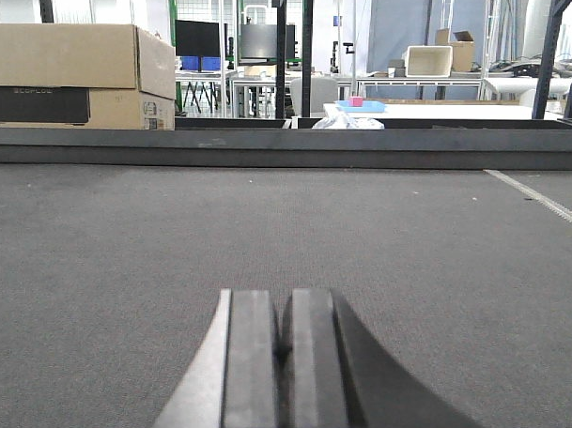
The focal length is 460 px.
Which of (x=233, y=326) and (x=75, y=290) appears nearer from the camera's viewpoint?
(x=233, y=326)

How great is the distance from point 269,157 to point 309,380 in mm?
890

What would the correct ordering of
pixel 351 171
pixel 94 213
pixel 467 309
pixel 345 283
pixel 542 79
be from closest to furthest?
pixel 467 309
pixel 345 283
pixel 94 213
pixel 351 171
pixel 542 79

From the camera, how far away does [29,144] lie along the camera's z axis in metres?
0.969

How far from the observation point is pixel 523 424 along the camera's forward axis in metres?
0.306

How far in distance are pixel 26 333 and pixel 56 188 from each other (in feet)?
1.593

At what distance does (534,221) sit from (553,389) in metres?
0.390

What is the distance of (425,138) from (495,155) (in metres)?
0.146

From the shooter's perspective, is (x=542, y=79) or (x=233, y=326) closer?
(x=233, y=326)

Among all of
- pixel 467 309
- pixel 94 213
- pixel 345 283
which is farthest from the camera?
pixel 94 213

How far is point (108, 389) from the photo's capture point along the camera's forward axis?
0.334 meters

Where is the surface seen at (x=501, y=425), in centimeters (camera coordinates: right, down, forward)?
(13.7, 13.5, 30.6)

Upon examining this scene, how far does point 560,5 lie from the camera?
1.676m

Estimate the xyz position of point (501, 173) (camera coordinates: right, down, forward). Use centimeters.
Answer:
(42.3, -8.1, 92.7)

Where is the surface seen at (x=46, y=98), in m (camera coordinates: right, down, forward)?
(-0.501, -0.243, 0.965)

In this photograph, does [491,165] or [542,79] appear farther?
[542,79]

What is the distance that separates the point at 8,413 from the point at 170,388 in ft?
0.343

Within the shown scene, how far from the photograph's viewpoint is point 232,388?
84 millimetres

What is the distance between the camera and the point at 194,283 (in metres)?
0.488

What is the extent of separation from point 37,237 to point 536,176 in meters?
0.853

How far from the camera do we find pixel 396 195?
787 mm

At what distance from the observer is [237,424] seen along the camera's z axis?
0.076 m

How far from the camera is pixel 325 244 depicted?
1.933 feet
